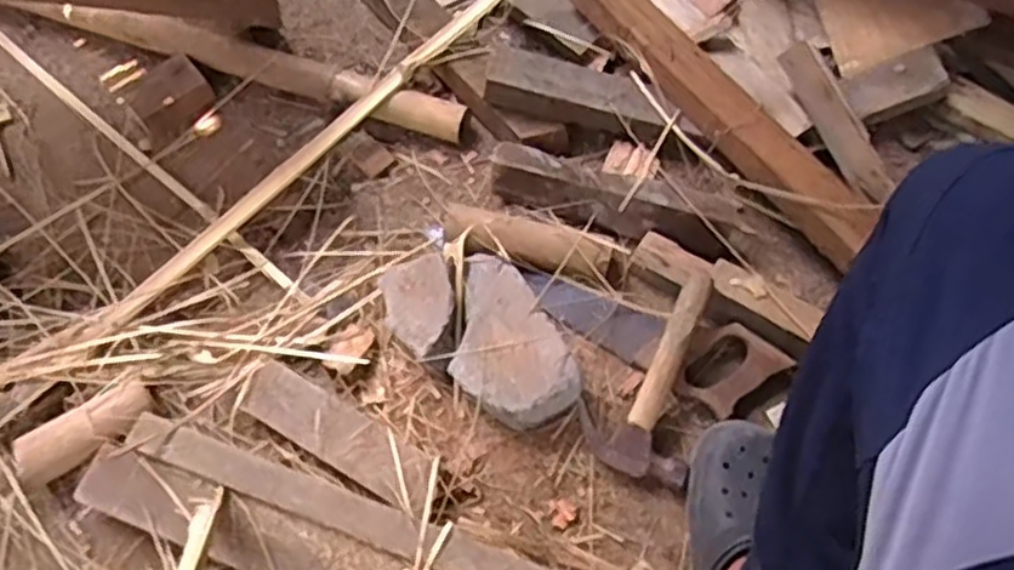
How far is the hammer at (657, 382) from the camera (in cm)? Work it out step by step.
Edge pixels: (701, 270), (672, 485)
True span across the line of sight ≈ 21.7 cm
Apparent span = √((701 − 672)² + (485 − 270)²) = 217 px
Focal length ≈ 840 px
Distance from the camera = focal length × true span ÷ apparent span = 840 × 21.7 ÷ 217 = 84.0 cm
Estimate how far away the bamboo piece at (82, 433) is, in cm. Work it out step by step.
Edge pixels: (15, 470), (151, 397)
True span across the line of sight ≈ 15.5 cm
Apparent span = √((151 − 15)² + (470 − 397)²) = 154 px
Distance from the camera = focal length × true span ÷ apparent span = 840 × 15.5 ÷ 154 = 84.5 cm
